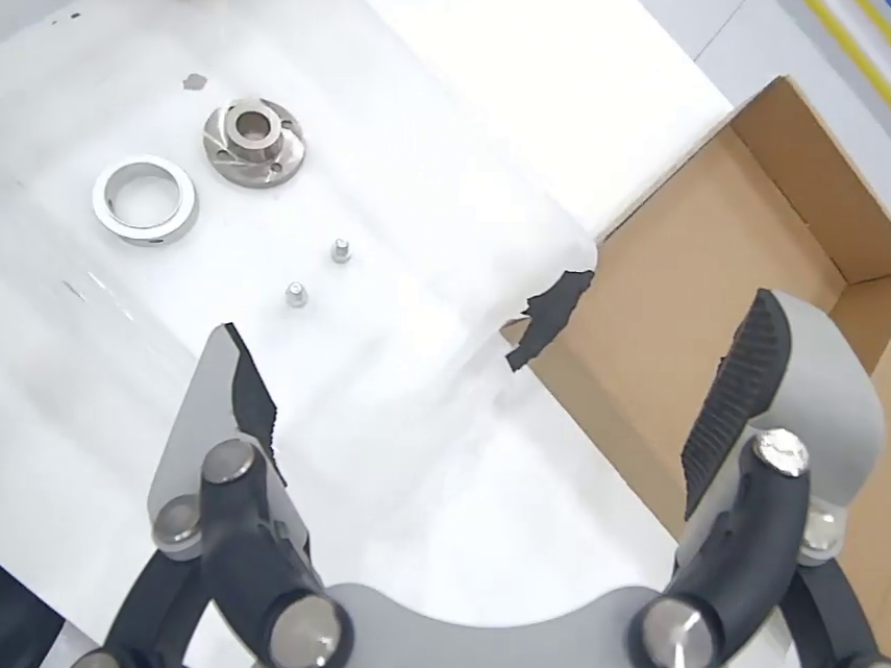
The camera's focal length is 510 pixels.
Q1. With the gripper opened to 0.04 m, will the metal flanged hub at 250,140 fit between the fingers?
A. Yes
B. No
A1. B.

